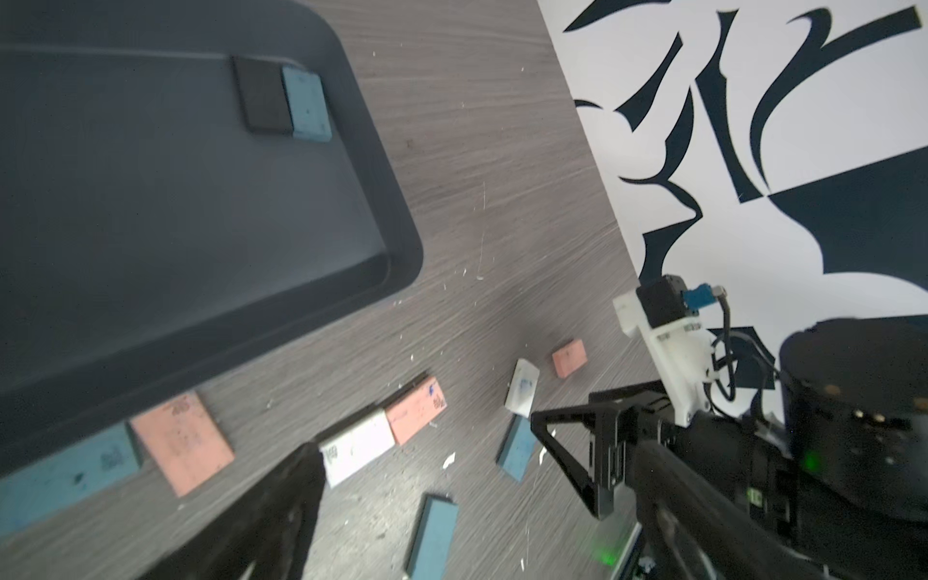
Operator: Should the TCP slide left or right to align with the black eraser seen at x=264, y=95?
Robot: Left
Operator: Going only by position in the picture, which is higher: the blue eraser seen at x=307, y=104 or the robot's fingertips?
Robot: The blue eraser seen at x=307, y=104
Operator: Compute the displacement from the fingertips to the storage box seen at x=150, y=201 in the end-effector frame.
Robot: 17.6 cm to the left; 4.4 cm up; 11.3 cm forward
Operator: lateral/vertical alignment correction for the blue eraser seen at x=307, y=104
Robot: 11.6 cm to the left; 8.8 cm up
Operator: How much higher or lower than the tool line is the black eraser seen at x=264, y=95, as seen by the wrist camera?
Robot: 9.3 cm up
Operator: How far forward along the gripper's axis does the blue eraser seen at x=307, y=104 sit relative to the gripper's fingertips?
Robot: 19.4 cm
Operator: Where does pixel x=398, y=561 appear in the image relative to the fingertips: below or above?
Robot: Below
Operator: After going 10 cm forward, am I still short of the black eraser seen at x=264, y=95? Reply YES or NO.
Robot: YES
